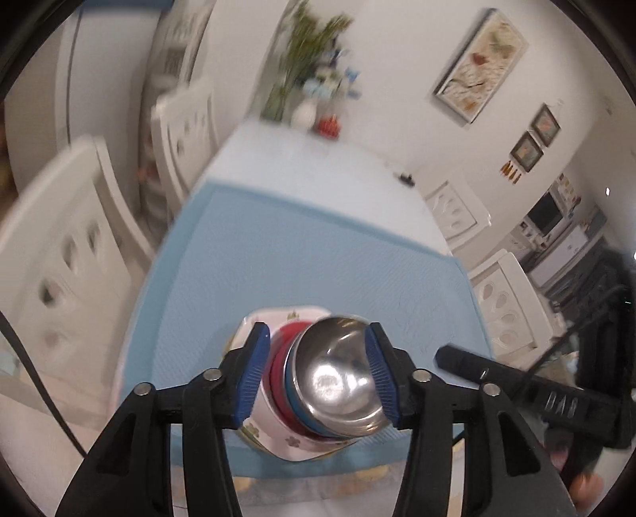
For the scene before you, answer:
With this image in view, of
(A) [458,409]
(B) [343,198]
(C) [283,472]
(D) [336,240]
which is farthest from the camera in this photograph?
(B) [343,198]

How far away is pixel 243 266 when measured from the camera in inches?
14.35

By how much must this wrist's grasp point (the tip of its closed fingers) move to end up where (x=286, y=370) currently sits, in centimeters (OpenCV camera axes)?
(-2.2, 4.5, 4.6)

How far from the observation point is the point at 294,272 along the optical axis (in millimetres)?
400

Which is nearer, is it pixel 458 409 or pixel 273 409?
pixel 458 409

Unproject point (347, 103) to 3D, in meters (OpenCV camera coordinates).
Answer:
(0.131, -0.672, 0.848)

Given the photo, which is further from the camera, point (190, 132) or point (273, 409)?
point (190, 132)

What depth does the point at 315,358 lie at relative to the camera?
0.19 m

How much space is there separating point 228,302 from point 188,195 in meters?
0.38

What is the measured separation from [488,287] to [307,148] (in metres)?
0.76

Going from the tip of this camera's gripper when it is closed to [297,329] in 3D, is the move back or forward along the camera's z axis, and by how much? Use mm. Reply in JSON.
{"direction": "forward", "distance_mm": 88}

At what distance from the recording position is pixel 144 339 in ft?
0.77

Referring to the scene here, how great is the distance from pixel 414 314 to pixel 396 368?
41.3cm

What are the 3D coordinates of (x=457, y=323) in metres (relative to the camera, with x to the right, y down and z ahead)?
(0.337, 0.134, 0.501)

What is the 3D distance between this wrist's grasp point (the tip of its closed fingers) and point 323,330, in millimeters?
75

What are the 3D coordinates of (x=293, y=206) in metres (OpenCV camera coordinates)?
(-0.046, -0.124, 0.503)

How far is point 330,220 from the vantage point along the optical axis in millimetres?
527

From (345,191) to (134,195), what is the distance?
112.6 cm

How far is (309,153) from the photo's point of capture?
752mm

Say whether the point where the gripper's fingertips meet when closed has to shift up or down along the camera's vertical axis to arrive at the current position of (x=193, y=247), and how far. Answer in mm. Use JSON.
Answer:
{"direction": "up", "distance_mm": 64}

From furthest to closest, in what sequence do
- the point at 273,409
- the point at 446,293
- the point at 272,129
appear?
the point at 272,129
the point at 446,293
the point at 273,409

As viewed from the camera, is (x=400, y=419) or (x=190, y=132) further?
(x=190, y=132)

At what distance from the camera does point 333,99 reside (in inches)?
32.89

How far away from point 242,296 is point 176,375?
0.14 m

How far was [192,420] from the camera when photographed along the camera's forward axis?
56mm

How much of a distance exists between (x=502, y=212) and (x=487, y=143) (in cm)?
56.6

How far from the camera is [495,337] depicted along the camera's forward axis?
0.57 m
